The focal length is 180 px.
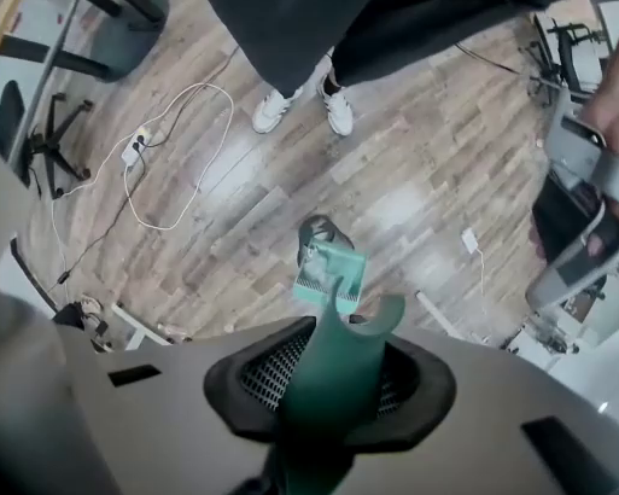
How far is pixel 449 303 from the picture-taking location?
4.690 feet

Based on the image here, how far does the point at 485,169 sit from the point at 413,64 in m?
0.86

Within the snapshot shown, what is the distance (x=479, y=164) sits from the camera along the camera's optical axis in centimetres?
82.8

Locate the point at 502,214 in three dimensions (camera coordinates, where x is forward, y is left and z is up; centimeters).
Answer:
(103.5, -162.5, 23.9)

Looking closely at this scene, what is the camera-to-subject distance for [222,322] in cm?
118.5

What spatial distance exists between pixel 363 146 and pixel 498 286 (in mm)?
2349

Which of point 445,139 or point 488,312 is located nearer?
point 445,139

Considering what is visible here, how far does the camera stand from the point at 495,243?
1175 mm

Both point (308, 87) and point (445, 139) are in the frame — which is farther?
point (445, 139)

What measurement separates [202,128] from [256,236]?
57.3 centimetres

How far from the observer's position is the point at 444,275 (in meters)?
1.24

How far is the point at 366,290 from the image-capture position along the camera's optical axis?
3.895 ft

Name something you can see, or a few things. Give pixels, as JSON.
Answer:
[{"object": "green handle", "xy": [331, 385]}]

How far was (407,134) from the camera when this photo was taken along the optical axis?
742 mm

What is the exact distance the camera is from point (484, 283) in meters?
1.41

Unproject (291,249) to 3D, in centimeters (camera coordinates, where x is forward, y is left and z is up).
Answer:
(98.7, 9.8, -1.0)

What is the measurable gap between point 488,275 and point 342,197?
1818 millimetres
